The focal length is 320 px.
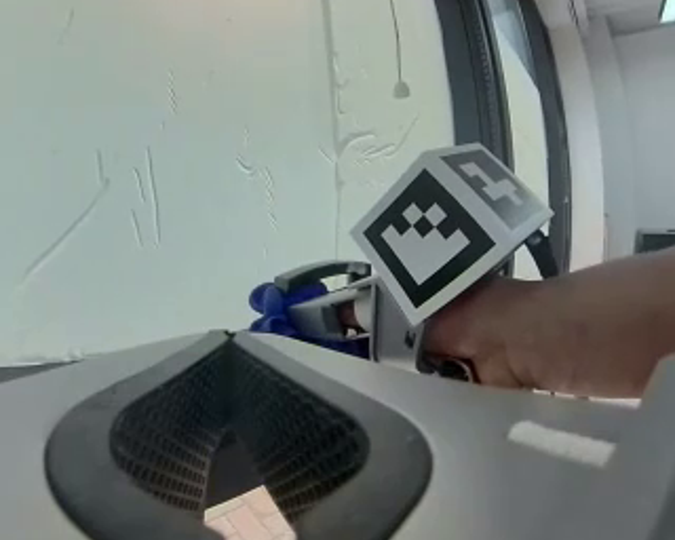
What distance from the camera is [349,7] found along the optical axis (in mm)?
363

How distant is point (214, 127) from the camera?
242 mm

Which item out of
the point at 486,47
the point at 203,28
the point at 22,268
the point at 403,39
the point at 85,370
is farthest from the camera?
the point at 486,47

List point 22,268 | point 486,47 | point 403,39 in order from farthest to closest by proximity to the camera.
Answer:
point 486,47 > point 403,39 > point 22,268

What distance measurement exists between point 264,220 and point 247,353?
0.22 metres

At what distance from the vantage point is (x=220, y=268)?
0.896 feet

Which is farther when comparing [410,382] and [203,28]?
[203,28]

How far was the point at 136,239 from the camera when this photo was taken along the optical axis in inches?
8.21

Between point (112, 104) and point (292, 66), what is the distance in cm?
20.4

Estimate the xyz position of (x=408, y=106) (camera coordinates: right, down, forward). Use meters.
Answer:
(0.129, -0.257, 0.495)

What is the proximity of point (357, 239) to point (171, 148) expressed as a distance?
162 millimetres

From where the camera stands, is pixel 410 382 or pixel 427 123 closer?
pixel 410 382

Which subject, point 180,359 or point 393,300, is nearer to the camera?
point 180,359

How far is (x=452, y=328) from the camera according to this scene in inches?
7.13

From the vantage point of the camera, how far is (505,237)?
148 mm

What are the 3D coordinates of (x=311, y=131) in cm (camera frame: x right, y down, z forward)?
(-2.3, -15.1, 33.3)

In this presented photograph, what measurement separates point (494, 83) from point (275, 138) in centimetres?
54.8

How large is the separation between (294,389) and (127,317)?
195 millimetres

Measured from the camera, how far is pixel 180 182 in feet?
0.75

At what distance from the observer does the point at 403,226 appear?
0.17m

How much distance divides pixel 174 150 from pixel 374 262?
0.18 metres

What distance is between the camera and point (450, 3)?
569mm

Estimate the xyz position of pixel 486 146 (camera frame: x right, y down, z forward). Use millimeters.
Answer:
(308, -226, 622)
